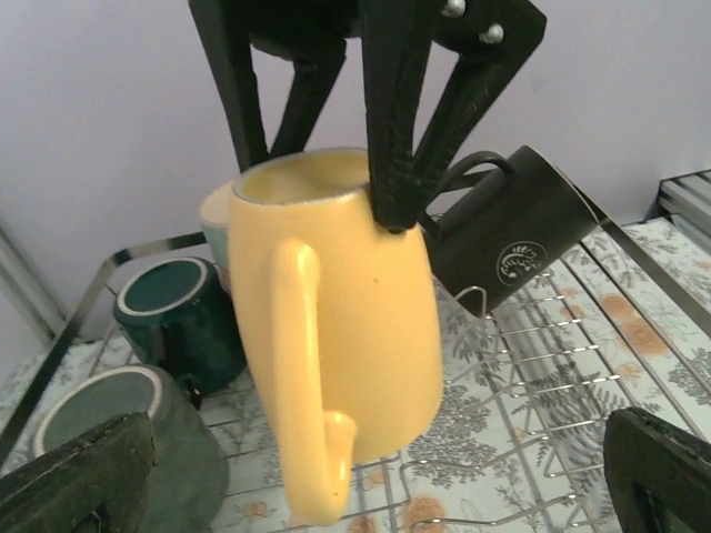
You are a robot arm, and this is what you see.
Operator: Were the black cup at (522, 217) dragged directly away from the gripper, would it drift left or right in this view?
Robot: right
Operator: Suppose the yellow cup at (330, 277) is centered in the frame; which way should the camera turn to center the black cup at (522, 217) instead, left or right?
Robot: right
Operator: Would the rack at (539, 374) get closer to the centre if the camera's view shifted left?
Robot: no
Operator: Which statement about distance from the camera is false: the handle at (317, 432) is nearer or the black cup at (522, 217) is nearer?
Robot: the black cup is nearer
